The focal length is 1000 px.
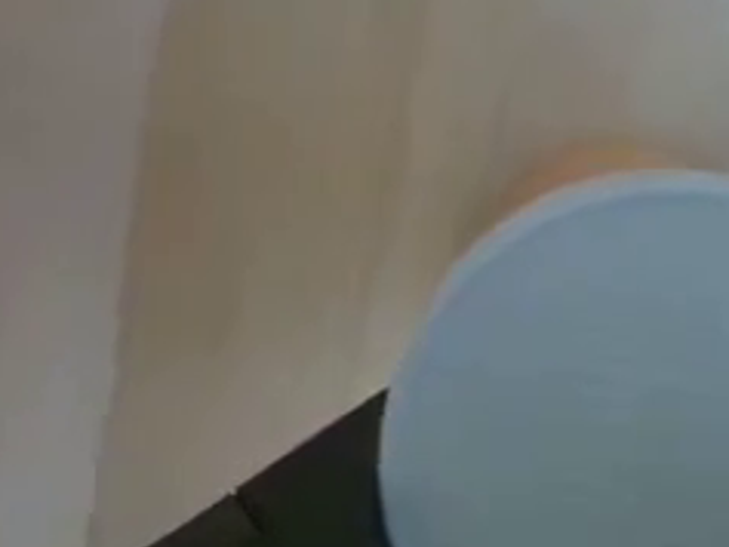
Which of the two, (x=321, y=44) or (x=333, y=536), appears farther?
(x=321, y=44)

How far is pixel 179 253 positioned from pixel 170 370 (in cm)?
1.7

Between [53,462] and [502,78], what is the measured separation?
8.4cm

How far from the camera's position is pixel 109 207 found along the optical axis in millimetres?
143

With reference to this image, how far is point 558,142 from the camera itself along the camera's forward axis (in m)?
0.14

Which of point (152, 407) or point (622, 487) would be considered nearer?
point (622, 487)

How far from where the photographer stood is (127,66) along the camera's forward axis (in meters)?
0.14

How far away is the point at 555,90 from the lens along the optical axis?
0.443 ft

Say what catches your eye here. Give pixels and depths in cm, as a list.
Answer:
- white cap (669, 447): 7.6 cm

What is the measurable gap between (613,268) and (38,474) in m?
0.11

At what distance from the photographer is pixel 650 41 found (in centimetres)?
13.2

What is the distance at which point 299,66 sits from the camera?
0.14 meters

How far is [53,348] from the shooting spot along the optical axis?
0.15 metres

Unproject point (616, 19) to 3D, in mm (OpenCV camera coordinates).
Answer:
(35, -35, 132)

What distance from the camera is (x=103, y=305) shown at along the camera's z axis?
0.483 feet

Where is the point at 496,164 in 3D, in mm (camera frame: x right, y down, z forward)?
(19, -15, 138)
